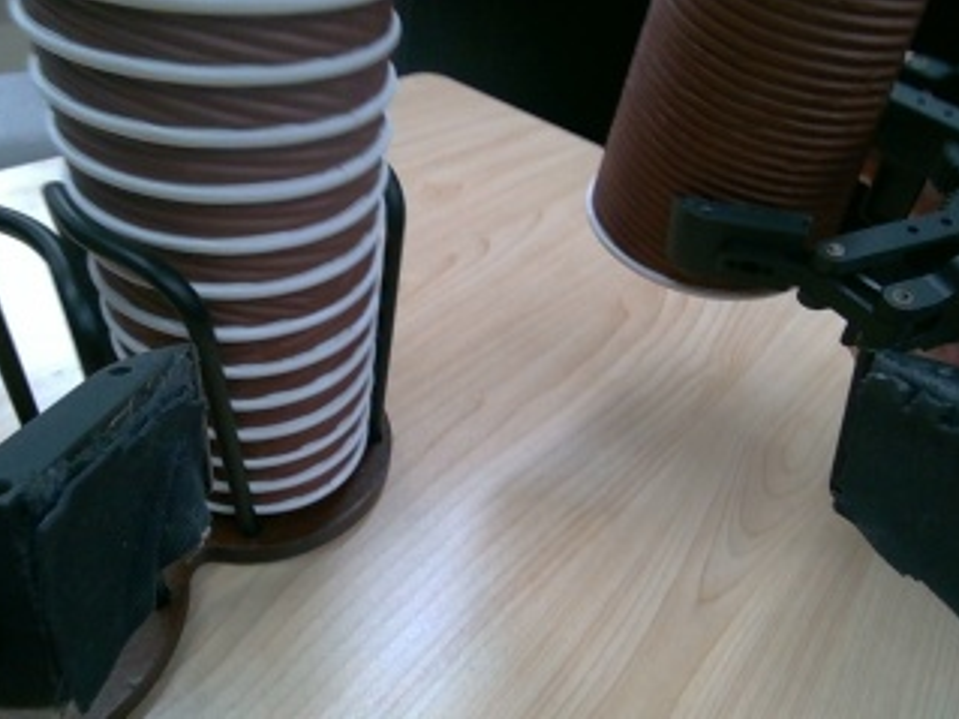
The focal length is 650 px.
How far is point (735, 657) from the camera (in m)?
0.236
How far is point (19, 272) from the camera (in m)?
0.342
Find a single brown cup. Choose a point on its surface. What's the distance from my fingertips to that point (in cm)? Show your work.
Where the fingertips would meet: pixel (513, 395), depth ~ 11.2 cm
Single brown cup: pixel (750, 118), depth ~ 18.3 cm
Forward = object depth - fingertip depth = 18.3 - 11.2 = 7.1 cm
Right of the fingertips ~ 7.4 cm
Down from the fingertips ~ -7.4 cm
Total distance = sqrt(forward**2 + right**2 + down**2) = sqrt(7.1**2 + 7.4**2 + (-7.4)**2) = 12.6 cm
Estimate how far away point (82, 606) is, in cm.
6.5
